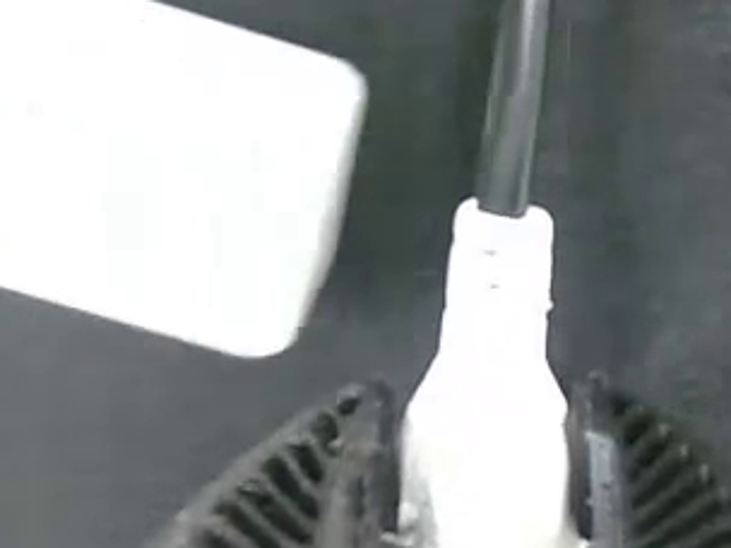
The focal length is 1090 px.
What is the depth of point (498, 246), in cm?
11.6
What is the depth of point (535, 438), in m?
0.117
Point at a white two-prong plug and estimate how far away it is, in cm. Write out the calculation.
Position in the image: (484, 431)
Endpoints: (403, 435), (565, 418)
Size in the image = sqrt((565 - 403)^2 + (435 - 418)^2) = 163 px
Physical size: about 1.8 cm
Distance = focal length * physical size / size in the image = 1090 * 1.8 / 163 = 12.0 cm
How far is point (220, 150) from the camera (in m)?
0.108
